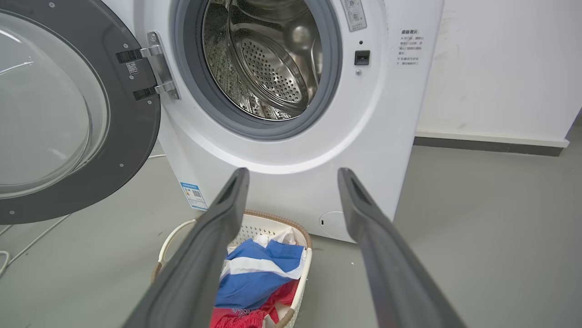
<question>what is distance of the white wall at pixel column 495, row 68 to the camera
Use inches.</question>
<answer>roughly 29.2 inches</answer>
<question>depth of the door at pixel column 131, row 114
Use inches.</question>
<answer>roughly 18.1 inches</answer>
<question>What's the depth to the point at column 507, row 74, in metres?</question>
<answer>roughly 0.739 metres</answer>
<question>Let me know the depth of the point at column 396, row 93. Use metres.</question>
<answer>roughly 0.347 metres</answer>
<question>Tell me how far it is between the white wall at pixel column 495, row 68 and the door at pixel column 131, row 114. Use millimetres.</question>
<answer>roughly 1104 millimetres</answer>
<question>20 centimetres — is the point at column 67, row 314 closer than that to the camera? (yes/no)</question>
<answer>no</answer>
